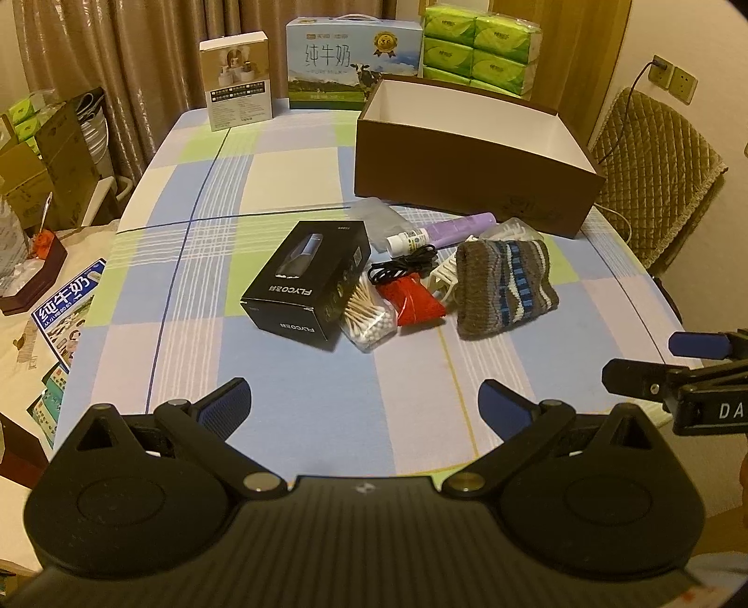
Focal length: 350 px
Which side of the image would the white bottle move toward on its way to the small white product box at column 235, row 84, the left or the right?
left
Moving the open brown box at column 467, row 183 horizontally to reach the milk carton at column 353, row 61: right or left?
left
Is the black FLYCO box at column 306, row 276 too wide to fit between the fingers when they open to 20 cm? (Y/N)
N
